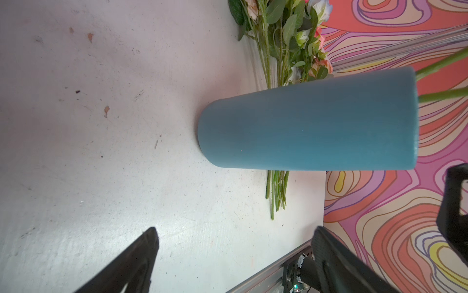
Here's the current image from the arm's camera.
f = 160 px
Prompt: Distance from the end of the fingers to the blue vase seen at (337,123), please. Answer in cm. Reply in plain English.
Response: Right now, the blue vase seen at (337,123) is 10.3 centimetres from the gripper tips.

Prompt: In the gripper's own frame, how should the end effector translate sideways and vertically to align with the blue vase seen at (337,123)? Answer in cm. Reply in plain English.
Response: The alignment correction needed for the blue vase seen at (337,123) in the gripper's own frame is 7.6 centimetres right and 4.6 centimetres up.

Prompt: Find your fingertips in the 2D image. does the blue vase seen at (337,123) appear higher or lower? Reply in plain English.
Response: The blue vase seen at (337,123) is higher in the 2D image.

